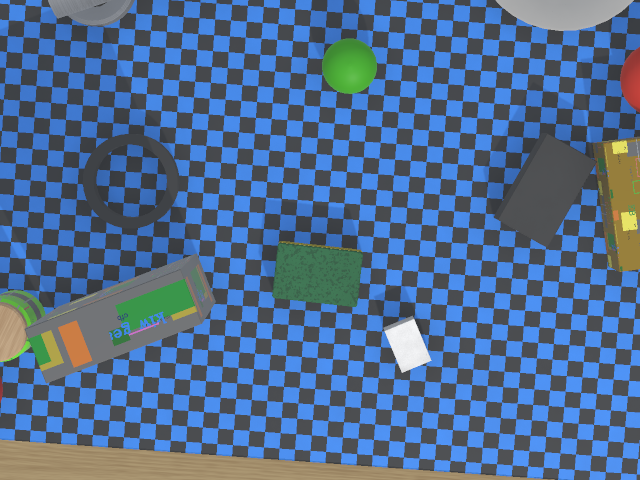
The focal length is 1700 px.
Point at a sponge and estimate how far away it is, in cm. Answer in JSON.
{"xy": [317, 273], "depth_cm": 175.2}
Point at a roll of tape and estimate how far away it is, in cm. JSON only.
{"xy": [92, 179], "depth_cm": 176.1}
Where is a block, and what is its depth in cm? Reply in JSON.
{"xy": [407, 344], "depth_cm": 176.4}
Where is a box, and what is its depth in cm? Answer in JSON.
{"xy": [121, 318], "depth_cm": 158.5}
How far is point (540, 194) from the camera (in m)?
1.742
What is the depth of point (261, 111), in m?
1.780
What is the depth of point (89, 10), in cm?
173.9
